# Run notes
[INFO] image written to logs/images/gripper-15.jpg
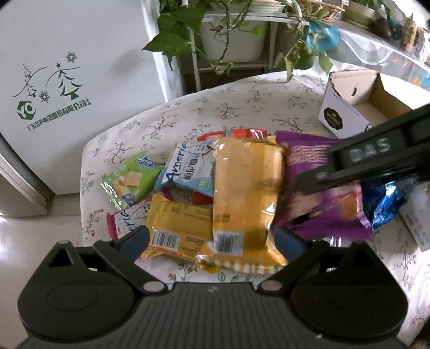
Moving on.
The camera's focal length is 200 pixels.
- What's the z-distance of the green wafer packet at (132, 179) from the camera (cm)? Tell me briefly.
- Roughly 23.7 cm.
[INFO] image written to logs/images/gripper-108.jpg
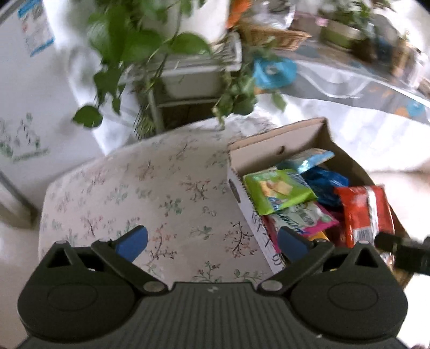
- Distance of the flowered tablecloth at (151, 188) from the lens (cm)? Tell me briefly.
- 34.0 cm.
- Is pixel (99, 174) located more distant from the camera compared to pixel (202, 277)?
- Yes.
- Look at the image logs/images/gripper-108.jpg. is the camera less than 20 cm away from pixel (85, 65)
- No.
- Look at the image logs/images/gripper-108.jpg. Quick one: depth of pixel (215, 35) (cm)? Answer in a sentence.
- I'd estimate 30.8 cm.
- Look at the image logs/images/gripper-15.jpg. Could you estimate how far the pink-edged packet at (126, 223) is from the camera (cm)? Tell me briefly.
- 19.8 cm or so.
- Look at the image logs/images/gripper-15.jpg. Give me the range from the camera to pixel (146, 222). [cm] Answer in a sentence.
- Its depth is about 18.7 cm.
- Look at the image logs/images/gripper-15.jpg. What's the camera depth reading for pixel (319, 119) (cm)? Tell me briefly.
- Roughly 28.0 cm from the viewpoint.
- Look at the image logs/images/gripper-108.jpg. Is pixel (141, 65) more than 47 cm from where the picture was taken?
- No.
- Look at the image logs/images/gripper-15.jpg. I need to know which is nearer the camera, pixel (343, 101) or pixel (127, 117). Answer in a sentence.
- Pixel (343, 101) is closer to the camera.
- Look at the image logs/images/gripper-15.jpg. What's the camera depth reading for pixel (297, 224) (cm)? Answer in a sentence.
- It's 15.4 cm away.
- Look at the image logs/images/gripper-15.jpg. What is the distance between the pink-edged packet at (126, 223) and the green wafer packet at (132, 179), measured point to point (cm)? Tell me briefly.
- roughly 6.1 cm
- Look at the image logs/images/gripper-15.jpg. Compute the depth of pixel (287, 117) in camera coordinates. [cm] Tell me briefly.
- Maybe 30.5 cm.
